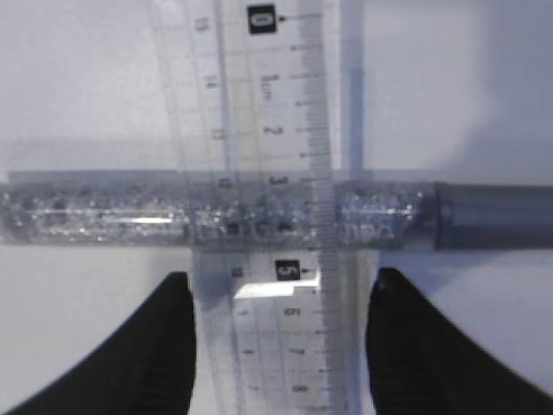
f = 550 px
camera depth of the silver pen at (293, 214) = 11.6 centimetres.
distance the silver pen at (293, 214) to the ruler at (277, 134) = 1.7 centimetres.
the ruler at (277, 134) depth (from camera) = 11.6 centimetres.
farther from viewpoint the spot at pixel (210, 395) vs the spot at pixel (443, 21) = The spot at pixel (210, 395).
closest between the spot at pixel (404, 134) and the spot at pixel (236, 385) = The spot at pixel (404, 134).
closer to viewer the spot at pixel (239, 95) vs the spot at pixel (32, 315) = The spot at pixel (239, 95).
